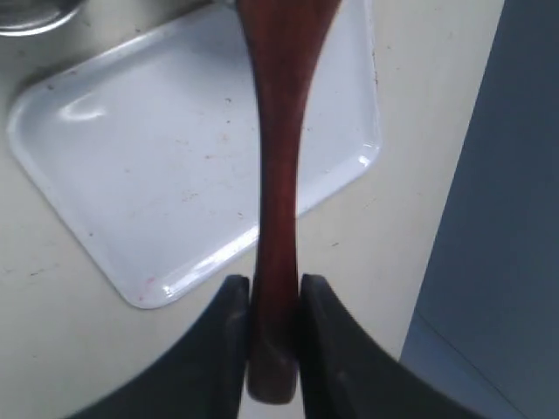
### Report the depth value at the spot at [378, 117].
381 millimetres

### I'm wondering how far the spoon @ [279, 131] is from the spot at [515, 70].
503 millimetres

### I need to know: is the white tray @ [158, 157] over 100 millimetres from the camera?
yes

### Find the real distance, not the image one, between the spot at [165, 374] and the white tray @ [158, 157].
233 millimetres

